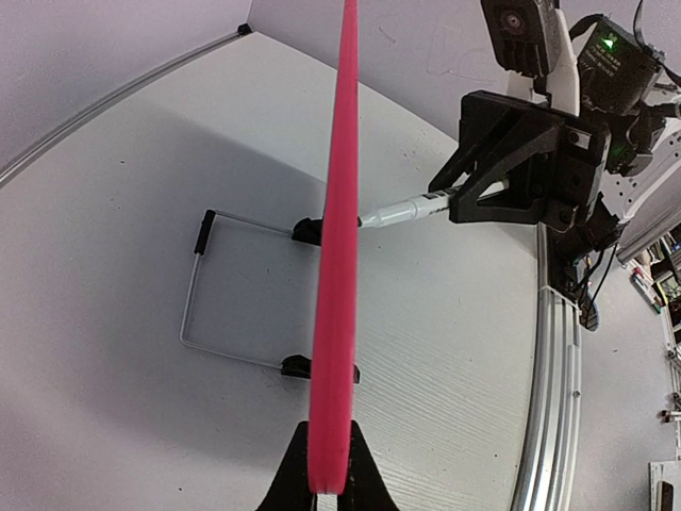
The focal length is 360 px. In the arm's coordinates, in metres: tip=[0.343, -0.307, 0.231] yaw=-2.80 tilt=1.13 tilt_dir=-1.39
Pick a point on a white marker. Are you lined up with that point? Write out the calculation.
White marker: at (427, 204)
Going straight down, the gripper lands at: (243, 464)
Gap right in the image ≈ 0.044 m
Gap up in the image ≈ 0.100 m
Image right, in the arm's axes = (cos(yaw), sin(yaw)) = (cos(-2.80), sin(-2.80)) = (-0.942, -0.335)
Image up, in the arm's axes = (-sin(yaw), cos(yaw)) = (0.335, -0.942)
Move = gap right × image right + gap up × image up = 0.044 × (-0.942, -0.335) + 0.100 × (0.335, -0.942) = (-0.008, -0.109) m
Target = tip + move = (0.343, -0.307) + (-0.008, -0.109) = (0.335, -0.416) m
Distance to move = √((-0.008)² + (-0.109)²) = 0.109 m
Lined up (within 0.02 m)? 0.109 ≥ 0.02, so no
